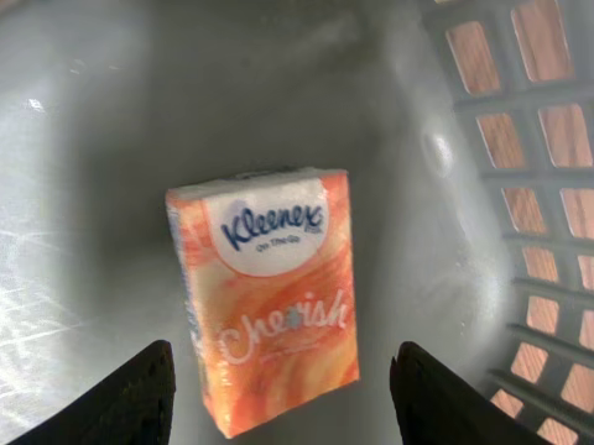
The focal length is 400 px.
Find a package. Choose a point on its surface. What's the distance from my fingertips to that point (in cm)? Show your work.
Where the fingertips would meet: pixel (276, 364), depth ≈ 9.5 cm
Package: pixel (261, 226), depth ≈ 10.5 cm
Ahead = object depth - fingertip depth = 10.5 - 9.5 = 1.0 cm
Right of the fingertips ≈ -0.4 cm
Down from the fingertips ≈ -3.3 cm
Distance = sqrt(ahead^2 + right^2 + down^2) = sqrt(1.0^2 + (-0.4)^2 + (-3.3)^2) = 3.5 cm
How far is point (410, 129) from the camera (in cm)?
16.2
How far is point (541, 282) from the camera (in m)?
0.190
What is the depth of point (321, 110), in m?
0.142
